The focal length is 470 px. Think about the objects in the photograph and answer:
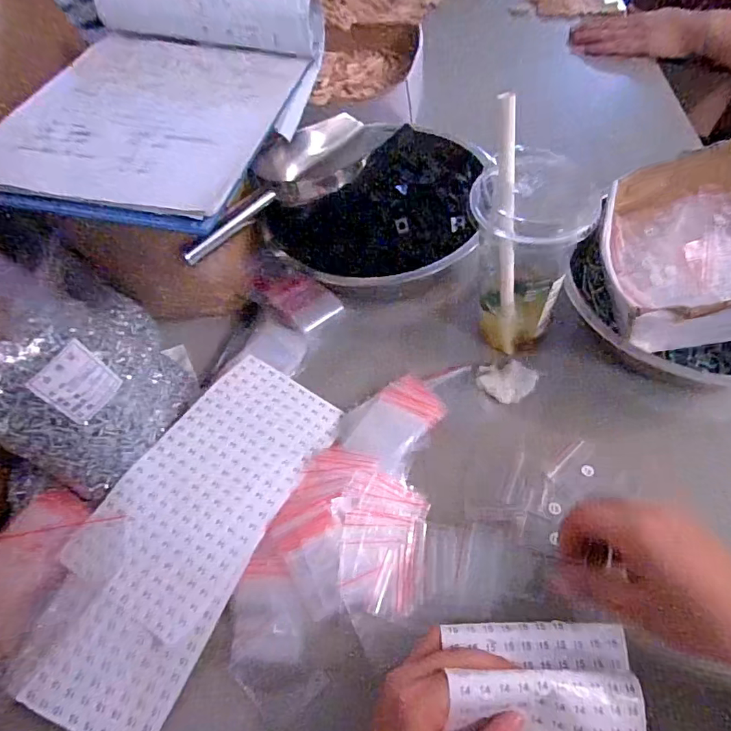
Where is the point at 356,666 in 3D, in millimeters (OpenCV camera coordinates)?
(-6, 221, 325)

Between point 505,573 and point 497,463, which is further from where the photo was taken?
point 497,463

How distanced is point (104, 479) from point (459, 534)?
29.6 cm

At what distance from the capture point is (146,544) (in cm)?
37.2

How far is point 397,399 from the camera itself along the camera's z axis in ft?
1.475

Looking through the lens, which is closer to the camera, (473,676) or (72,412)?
(473,676)

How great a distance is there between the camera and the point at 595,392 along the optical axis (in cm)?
41.9

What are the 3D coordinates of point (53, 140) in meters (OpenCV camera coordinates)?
(-0.256, -0.180, 0.436)

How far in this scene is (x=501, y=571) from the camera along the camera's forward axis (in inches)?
13.82

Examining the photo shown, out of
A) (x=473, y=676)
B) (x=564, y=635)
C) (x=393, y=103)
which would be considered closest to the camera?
(x=473, y=676)

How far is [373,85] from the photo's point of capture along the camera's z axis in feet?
2.260

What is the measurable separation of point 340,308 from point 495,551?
0.290m

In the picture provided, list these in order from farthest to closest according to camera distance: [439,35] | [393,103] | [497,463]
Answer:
[439,35] > [393,103] > [497,463]

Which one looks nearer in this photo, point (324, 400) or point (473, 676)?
point (473, 676)

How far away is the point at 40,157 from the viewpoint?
418 millimetres

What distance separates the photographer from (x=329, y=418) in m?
0.442

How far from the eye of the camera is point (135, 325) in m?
0.472

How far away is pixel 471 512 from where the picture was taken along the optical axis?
1.244ft

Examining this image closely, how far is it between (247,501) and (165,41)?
0.459m

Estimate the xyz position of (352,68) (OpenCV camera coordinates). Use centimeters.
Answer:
(-1.4, -41.0, 72.2)

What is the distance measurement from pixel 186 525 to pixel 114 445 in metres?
0.088

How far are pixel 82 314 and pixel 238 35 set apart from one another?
1.045ft

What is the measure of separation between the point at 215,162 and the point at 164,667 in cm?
39.1
